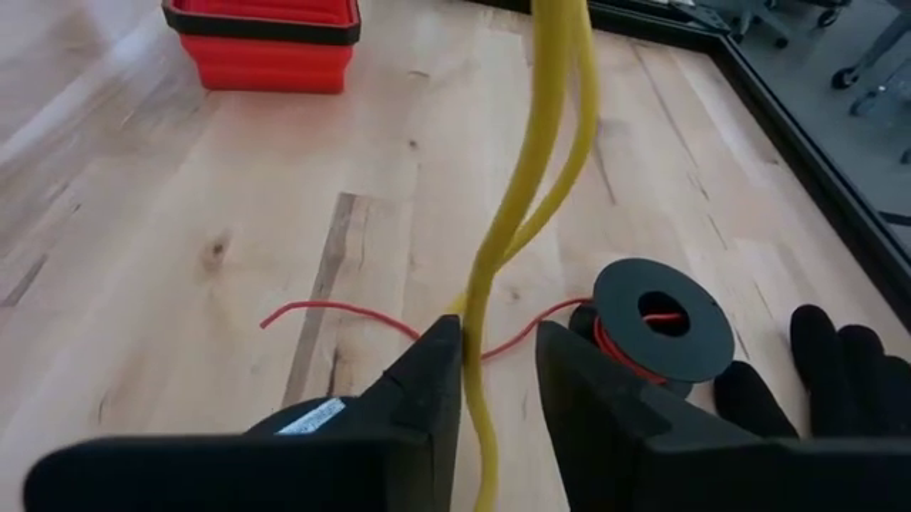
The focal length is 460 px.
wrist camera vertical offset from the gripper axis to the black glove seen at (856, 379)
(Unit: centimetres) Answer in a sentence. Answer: In gripper coordinates, the vertical delta from the gripper's pointing axis to the black glove seen at (856, 379) is 8.3 centimetres down.
